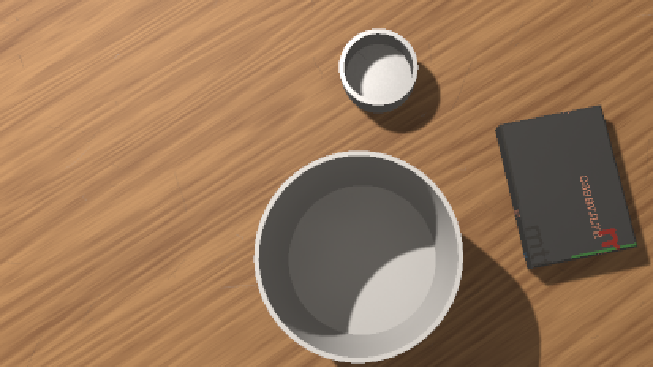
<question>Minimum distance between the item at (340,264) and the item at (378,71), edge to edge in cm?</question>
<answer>about 2.6 centimeters</answer>
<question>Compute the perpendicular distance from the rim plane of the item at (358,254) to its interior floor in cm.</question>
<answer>about 5.4 centimeters</answer>
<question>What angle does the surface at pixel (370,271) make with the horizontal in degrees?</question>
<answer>about 0 deg</answer>
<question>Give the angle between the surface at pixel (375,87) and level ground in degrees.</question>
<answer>about 0 deg</answer>
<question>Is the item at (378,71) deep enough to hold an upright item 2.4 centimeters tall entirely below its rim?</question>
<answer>no</answer>
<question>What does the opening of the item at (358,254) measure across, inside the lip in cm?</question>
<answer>about 6.5 centimeters</answer>
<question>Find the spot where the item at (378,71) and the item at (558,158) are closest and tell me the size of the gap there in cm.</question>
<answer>about 3.7 centimeters</answer>
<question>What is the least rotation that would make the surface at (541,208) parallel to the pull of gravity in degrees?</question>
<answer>about 90 deg</answer>
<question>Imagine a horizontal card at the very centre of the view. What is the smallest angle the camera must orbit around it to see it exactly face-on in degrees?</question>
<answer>about 8 deg</answer>
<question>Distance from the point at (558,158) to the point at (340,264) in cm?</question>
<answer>about 9.5 centimeters</answer>
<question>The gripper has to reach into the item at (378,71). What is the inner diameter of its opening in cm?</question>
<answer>about 2.7 centimeters</answer>
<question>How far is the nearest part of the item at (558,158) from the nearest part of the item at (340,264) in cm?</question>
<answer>about 3.1 centimeters</answer>
